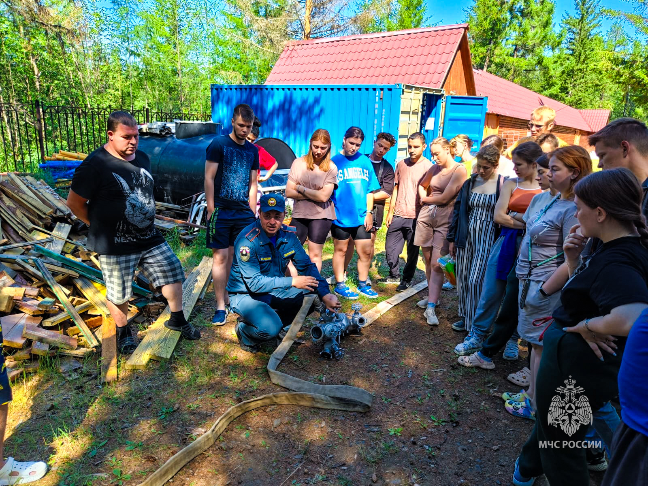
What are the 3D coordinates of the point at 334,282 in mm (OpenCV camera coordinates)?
(137, 531, 5520)

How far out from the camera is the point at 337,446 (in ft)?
9.08

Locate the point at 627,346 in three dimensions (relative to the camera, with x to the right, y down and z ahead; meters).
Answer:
(0.99, 0.34, 1.35)

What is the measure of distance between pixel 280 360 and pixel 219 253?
1.25 m

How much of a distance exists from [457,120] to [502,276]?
8.70 meters

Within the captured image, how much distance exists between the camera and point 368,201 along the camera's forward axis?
200 inches

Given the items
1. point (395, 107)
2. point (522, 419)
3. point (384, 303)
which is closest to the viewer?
point (522, 419)

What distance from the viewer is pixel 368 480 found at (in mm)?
2490

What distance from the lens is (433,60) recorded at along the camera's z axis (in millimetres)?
11984

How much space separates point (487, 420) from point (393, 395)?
2.34 ft

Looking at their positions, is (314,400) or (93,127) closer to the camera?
(314,400)

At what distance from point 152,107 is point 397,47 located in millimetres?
13123

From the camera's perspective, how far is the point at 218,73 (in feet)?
74.6

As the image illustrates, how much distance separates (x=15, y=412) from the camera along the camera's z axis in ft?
9.71

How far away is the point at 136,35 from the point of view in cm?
2034

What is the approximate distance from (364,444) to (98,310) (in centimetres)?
283

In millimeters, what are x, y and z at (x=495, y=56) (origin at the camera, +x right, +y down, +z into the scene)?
(13258, -14451, 32125)

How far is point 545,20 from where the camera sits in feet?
106

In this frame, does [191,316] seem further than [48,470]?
Yes

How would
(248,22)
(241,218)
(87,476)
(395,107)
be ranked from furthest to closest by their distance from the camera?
(248,22)
(395,107)
(241,218)
(87,476)

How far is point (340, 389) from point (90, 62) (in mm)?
20755

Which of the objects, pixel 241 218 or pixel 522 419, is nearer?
pixel 522 419

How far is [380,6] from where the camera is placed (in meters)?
18.7
